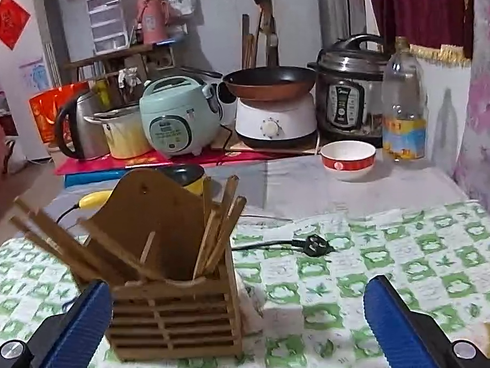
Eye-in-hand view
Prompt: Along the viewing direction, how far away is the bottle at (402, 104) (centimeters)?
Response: 64.2 centimeters

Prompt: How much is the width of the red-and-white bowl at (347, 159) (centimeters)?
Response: 11.1 centimeters

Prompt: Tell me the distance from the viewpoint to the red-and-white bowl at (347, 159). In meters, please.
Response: 0.648 meters

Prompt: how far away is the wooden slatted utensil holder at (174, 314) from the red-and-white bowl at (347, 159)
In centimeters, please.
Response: 49.0 centimeters

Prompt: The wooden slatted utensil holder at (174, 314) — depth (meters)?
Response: 0.288 meters

